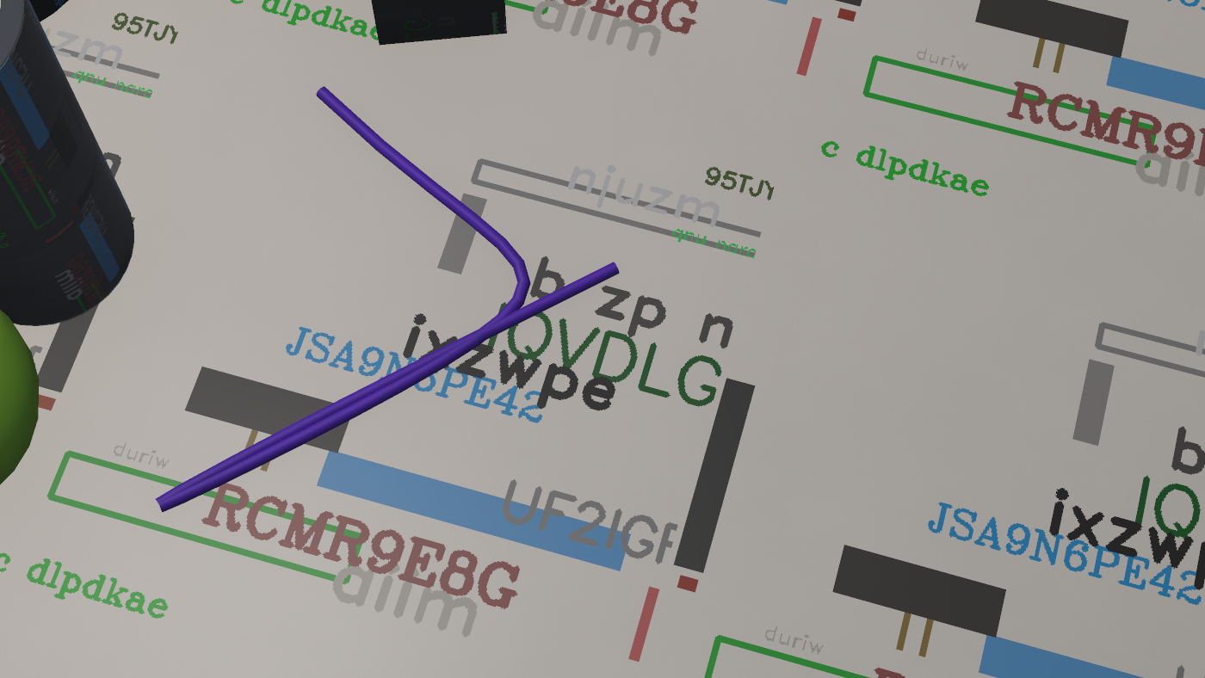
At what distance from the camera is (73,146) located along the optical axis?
0.512m

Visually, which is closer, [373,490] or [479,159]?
[373,490]

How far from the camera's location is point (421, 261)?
583 millimetres

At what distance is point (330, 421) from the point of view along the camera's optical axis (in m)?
0.560

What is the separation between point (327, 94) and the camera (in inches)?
23.61

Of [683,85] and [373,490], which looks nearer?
[373,490]

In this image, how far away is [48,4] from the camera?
1.975ft

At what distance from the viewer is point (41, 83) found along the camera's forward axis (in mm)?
482

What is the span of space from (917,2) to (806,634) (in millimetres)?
207

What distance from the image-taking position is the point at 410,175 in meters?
0.591

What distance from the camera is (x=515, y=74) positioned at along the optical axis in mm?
608

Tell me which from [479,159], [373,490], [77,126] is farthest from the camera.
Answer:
[479,159]

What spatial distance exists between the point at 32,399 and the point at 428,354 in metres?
0.111

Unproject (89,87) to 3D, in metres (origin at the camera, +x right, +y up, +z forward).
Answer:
(-0.158, 0.077, 0.604)

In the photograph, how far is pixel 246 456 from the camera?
0.555 metres

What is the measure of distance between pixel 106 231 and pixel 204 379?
0.051 meters

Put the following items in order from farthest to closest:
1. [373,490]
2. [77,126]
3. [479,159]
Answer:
1. [479,159]
2. [373,490]
3. [77,126]

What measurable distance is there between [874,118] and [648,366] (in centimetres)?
10.8

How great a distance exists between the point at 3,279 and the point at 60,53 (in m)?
0.100

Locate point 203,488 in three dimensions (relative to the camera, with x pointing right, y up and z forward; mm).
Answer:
(-112, -42, 552)

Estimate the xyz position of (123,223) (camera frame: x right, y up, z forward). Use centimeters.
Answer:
(-13.8, 3.3, 56.6)

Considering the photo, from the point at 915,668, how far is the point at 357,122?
9.08 inches

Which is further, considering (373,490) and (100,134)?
(100,134)
